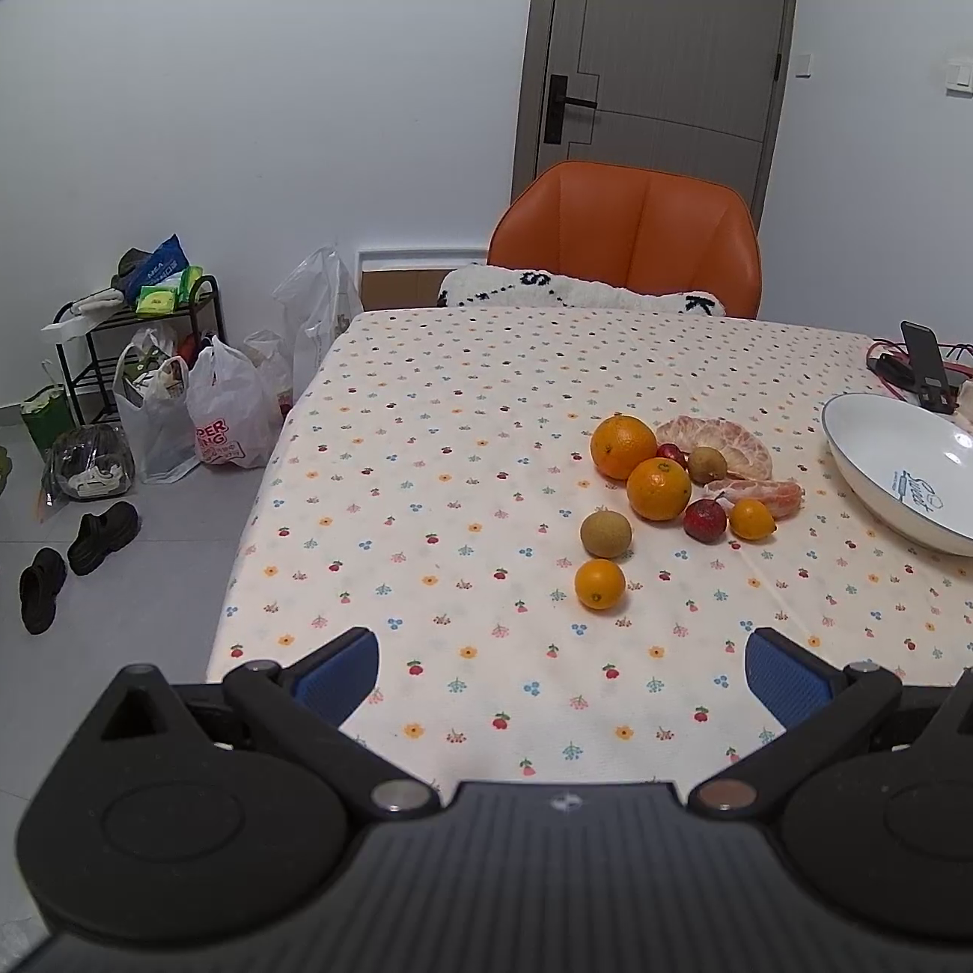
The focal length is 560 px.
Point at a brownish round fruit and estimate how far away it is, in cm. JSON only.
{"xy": [705, 464], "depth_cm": 36.6}
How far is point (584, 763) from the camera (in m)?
0.210
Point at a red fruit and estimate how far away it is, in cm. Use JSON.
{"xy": [705, 522], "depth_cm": 31.9}
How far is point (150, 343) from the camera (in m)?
1.350
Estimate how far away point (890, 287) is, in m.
1.202
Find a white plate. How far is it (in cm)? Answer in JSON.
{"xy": [913, 468], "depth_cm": 41.8}
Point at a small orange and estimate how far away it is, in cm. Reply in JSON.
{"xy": [622, 441], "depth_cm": 34.5}
